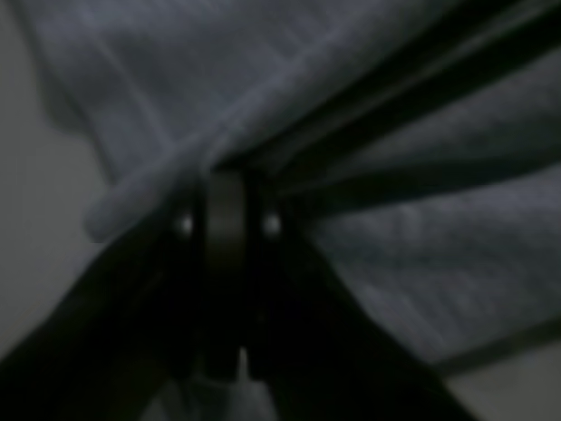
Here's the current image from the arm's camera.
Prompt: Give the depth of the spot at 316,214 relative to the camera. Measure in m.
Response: approx. 0.14 m

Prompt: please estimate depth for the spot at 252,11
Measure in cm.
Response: approx. 15 cm

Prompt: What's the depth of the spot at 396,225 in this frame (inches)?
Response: approx. 5 in

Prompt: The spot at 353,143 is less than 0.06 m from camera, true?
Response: no

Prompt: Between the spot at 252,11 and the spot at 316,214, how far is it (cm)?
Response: approx. 7 cm

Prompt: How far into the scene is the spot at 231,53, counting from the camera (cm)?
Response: approx. 16 cm

